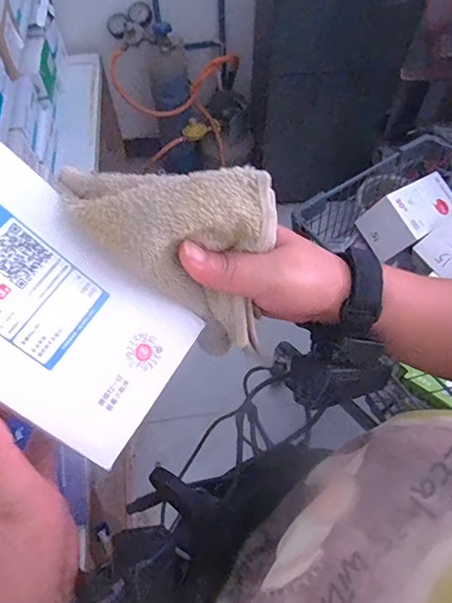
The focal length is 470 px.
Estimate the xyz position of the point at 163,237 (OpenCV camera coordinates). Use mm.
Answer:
(-30, -31, 226)

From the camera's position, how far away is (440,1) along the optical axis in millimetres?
1382

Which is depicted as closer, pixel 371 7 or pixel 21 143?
pixel 21 143

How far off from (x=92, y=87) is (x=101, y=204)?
1.461 m

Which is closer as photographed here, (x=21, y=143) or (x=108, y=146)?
(x=21, y=143)

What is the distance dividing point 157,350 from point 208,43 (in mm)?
1608

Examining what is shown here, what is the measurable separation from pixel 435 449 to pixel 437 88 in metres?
1.716

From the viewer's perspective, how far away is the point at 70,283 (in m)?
0.243

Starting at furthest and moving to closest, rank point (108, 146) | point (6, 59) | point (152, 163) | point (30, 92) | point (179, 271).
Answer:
point (108, 146) > point (152, 163) > point (30, 92) > point (6, 59) > point (179, 271)

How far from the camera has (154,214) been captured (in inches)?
8.77

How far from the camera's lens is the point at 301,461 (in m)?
0.412

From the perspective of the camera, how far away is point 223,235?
24.2 cm

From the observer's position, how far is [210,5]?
4.976 ft

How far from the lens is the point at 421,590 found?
18.9cm

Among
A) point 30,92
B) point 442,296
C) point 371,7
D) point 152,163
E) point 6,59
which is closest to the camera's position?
point 442,296

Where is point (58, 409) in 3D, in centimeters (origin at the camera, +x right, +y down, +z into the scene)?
(-8.4, 5.4, 23.4)

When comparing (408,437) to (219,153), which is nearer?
(408,437)

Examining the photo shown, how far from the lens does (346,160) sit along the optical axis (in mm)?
1872

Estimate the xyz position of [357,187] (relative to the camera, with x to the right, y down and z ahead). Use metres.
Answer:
(0.285, -0.246, 1.010)

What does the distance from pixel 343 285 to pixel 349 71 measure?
1596mm

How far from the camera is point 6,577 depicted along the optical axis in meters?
0.224

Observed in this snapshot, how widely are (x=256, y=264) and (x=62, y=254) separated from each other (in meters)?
0.101

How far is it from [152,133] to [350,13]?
0.815 m
